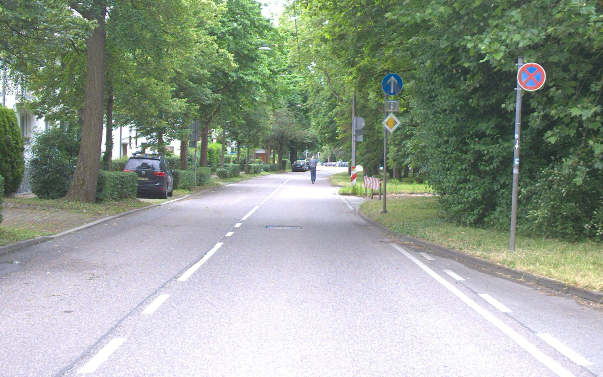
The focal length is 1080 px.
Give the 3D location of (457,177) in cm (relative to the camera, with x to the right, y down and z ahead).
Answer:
(325, -15, 2221)

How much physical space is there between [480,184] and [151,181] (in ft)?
72.4

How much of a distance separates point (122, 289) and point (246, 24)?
44.9 m

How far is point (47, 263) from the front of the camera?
16479 millimetres

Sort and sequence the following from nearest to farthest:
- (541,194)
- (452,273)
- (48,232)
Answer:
(452,273) → (541,194) → (48,232)

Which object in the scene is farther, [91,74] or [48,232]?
[91,74]

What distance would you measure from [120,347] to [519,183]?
40.1ft

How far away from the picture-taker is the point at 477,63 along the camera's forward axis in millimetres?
19845

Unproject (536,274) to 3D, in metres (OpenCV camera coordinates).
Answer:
(3.23, 1.21, 14.63)

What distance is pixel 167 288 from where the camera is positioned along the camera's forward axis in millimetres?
13155

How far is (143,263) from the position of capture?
648 inches

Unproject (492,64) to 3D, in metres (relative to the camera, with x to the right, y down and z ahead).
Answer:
(3.71, -2.29, 20.64)

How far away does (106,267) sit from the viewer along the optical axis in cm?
1572

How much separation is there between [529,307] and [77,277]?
6.05 meters

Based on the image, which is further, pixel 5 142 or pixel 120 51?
pixel 5 142

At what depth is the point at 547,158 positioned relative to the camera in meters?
20.2

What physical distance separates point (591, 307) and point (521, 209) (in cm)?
828

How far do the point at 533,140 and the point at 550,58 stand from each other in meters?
2.11

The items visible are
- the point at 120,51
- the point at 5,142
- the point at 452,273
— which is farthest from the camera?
the point at 5,142

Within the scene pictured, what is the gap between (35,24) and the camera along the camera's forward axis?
17252mm

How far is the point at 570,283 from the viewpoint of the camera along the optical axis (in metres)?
13.4

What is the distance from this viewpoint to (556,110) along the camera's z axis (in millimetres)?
19296
